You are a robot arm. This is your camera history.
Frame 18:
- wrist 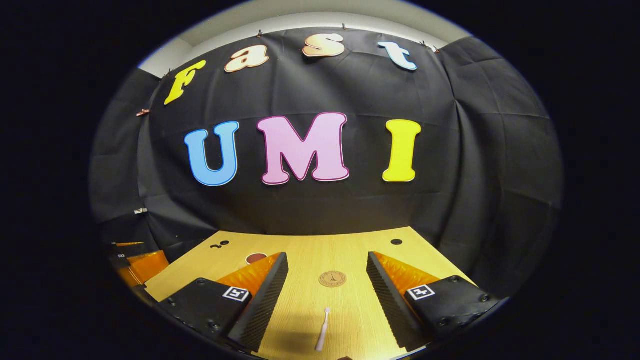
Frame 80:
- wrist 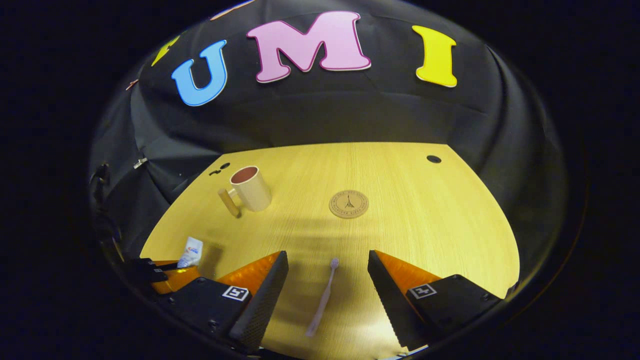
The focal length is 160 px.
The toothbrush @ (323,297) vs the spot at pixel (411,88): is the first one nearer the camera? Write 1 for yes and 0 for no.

1

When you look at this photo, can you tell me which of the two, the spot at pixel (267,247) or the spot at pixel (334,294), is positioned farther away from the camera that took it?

The spot at pixel (267,247) lies farther out.

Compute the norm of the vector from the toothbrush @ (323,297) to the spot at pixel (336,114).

563 millimeters

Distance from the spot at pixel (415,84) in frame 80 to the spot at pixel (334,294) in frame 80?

Estimated: 644 millimeters.

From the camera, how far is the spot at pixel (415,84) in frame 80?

The spot at pixel (415,84) in frame 80 sits about 352 millimeters away.

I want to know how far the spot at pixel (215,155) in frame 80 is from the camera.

Estimated at 672 millimeters.

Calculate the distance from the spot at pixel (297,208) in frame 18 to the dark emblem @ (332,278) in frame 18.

Looks like 372 millimeters.

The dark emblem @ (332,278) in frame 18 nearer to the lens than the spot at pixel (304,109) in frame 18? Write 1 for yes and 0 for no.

1

